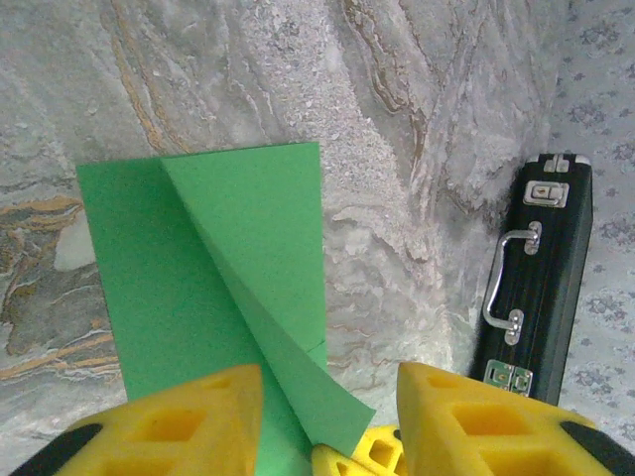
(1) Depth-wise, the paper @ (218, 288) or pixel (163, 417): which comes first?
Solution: Pixel (163, 417)
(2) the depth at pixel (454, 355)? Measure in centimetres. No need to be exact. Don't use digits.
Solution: Thirty-seven centimetres
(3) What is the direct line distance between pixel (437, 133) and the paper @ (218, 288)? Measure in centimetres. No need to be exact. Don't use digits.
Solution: Twenty centimetres
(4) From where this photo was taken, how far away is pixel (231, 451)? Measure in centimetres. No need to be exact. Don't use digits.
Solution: Seven centimetres
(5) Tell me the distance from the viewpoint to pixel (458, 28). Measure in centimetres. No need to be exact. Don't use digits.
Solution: Twenty-seven centimetres
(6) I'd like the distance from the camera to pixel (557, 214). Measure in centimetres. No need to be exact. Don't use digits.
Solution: Forty centimetres
